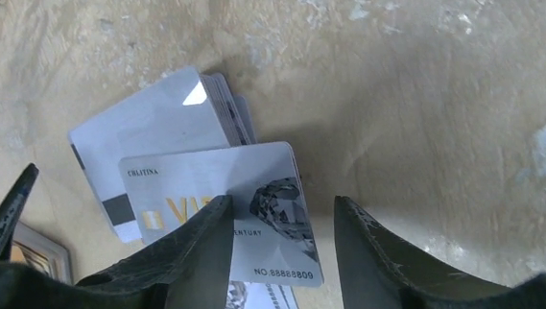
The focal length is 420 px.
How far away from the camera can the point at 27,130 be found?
0.253 metres

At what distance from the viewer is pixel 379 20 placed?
128mm

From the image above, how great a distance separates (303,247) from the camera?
14.7 centimetres

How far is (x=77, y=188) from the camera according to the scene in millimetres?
246

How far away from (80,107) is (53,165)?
5.2 centimetres

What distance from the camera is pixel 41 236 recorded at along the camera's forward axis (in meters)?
0.282

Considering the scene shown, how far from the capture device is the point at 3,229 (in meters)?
0.156

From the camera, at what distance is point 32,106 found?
0.797 feet

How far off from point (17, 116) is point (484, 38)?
255 millimetres

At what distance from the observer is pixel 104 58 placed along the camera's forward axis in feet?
0.652

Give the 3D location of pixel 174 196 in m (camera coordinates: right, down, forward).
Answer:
(-0.039, 0.016, 0.169)

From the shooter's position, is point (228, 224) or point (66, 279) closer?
point (228, 224)

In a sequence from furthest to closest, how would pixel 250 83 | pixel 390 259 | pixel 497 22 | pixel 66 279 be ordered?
pixel 66 279 → pixel 250 83 → pixel 497 22 → pixel 390 259

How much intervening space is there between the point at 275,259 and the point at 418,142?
0.218 feet

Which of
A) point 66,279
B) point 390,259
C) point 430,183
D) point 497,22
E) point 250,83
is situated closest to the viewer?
point 390,259

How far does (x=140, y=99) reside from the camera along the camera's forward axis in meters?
0.162

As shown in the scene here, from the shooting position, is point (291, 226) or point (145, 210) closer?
point (291, 226)

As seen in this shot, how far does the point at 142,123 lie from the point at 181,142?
0.020 meters

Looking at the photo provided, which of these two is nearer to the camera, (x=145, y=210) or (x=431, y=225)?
(x=431, y=225)

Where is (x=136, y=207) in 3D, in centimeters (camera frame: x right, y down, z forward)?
(-5.8, 2.3, 18.1)

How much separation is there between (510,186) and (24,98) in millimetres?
251

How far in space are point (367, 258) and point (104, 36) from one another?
0.535 feet

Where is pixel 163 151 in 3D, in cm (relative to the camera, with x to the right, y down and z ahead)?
(-4.2, -0.1, 16.3)
